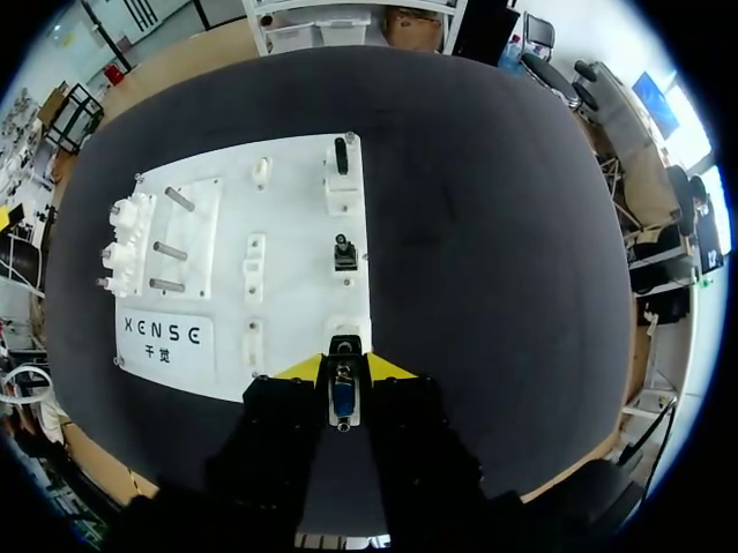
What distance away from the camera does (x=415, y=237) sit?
21.2 centimetres

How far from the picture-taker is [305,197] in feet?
0.663

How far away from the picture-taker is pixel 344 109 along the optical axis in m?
0.231

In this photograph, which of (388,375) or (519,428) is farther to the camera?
(519,428)

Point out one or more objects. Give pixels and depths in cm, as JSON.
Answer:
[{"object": "white socket block", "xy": [347, 324], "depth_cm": 18.9}, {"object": "small USB connector", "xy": [342, 393], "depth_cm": 8.7}, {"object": "black plug", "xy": [347, 254], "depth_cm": 17.4}]

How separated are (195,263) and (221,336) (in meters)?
0.070

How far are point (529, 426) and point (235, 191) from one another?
0.399 metres

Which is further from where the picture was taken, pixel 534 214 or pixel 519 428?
pixel 534 214

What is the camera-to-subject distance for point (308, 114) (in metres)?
0.227

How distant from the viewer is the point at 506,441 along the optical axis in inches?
7.38

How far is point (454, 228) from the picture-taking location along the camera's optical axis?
0.708 ft

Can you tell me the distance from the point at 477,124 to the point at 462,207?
0.437 ft

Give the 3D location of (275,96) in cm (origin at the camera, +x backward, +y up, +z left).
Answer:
(-23.0, 22.8, 11.5)

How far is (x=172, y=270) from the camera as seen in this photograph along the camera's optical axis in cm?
17.8

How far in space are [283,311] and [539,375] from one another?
0.266 m

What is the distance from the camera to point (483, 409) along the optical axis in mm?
192

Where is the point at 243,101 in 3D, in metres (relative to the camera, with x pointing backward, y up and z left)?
(-0.228, 0.231, 0.162)

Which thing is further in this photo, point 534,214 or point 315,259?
point 534,214
